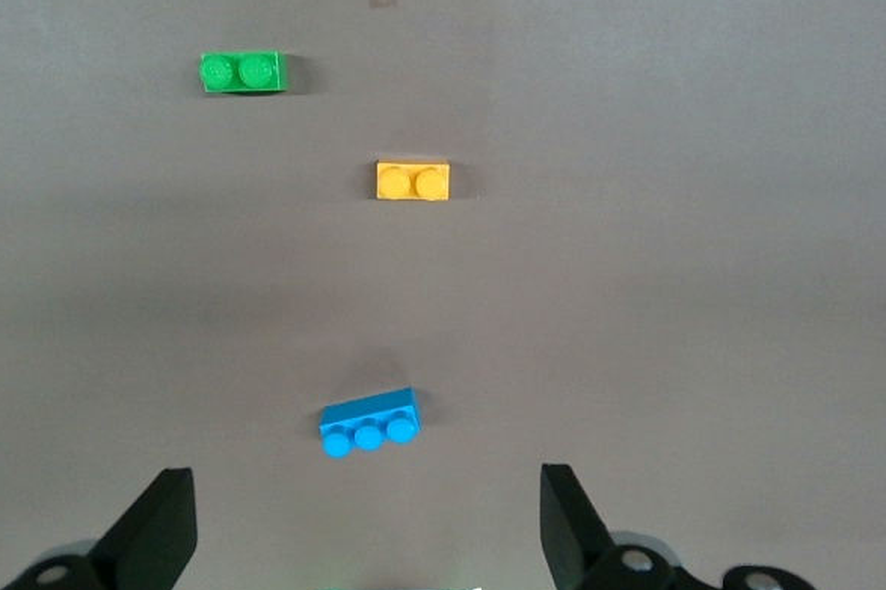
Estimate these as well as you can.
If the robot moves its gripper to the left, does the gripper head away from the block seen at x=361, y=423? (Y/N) N
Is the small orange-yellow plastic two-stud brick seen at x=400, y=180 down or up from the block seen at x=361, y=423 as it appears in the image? up
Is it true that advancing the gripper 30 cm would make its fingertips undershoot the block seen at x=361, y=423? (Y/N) Y
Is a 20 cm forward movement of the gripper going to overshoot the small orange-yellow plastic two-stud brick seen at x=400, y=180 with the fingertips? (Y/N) N
